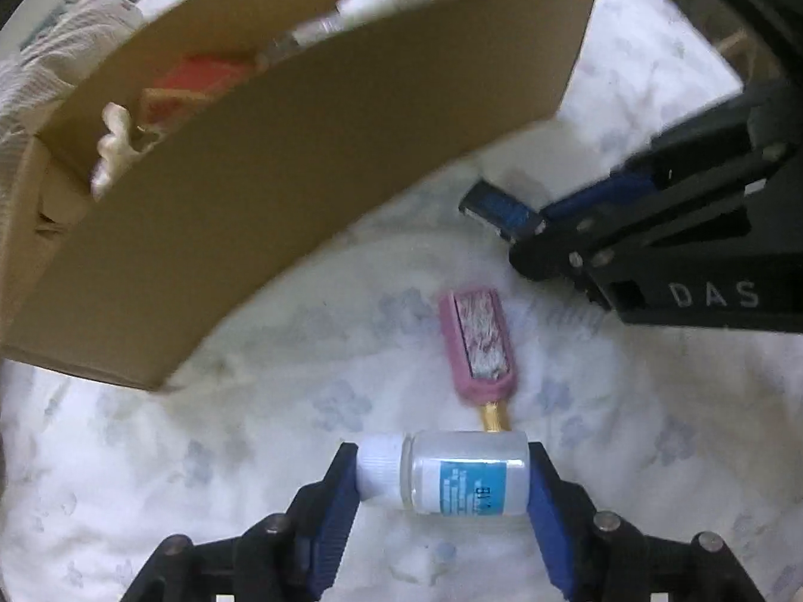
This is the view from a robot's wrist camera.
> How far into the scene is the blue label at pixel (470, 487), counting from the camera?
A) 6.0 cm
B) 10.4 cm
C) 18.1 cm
B
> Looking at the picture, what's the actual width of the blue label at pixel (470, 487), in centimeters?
1.9 cm
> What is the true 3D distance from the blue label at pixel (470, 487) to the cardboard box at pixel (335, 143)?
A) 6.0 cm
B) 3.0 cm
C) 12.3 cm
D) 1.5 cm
C
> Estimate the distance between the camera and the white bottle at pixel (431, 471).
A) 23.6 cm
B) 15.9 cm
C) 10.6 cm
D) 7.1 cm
C
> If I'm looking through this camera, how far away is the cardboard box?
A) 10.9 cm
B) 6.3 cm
A
